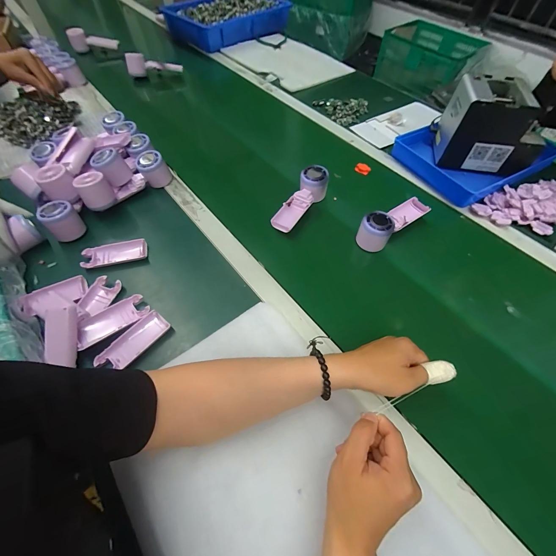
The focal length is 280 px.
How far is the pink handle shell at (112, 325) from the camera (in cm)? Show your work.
Edges: (77, 345), (148, 307)
Actual size ~ 12.2 cm
Size in pixels = sqrt((148 - 77)**2 + (345 - 307)**2) = 81 px
Depth = focal length * actual size / size in pixels = 280 * 12.2 / 81 = 42.2 cm
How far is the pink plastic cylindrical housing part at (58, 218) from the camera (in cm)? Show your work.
Edges: (46, 203), (79, 238)
Actual size ~ 8.8 cm
Size in pixels = sqrt((79 - 46)**2 + (238 - 203)**2) = 48 px
Depth = focal length * actual size / size in pixels = 280 * 8.8 / 48 = 51.3 cm
